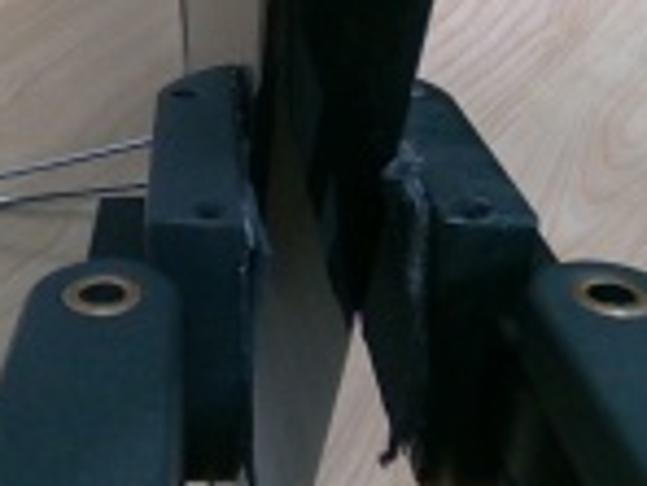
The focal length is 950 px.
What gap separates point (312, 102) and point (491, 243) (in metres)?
0.019

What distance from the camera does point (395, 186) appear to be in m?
0.088

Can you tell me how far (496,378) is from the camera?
86 mm

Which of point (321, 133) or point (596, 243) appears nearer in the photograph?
point (321, 133)

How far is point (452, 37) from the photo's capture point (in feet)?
1.458

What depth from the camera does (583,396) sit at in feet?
0.228

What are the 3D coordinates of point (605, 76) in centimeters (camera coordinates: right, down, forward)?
(13.6, -8.2, 47.6)

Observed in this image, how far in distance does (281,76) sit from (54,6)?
11.71 inches

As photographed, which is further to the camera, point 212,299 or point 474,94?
point 474,94

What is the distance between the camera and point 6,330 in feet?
0.894

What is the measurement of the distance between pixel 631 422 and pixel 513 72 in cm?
40.0

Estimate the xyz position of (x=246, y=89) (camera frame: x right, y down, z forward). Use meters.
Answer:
(-0.008, -0.016, 0.100)

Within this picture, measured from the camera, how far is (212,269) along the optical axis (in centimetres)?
8.2

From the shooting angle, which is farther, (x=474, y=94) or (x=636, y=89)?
(x=636, y=89)

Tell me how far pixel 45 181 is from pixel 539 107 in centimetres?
23.5

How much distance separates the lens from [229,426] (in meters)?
0.085

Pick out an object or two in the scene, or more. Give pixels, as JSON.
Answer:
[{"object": "thin metal wire stand", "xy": [54, 186]}]

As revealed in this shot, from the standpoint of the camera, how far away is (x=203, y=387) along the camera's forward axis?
0.084 meters
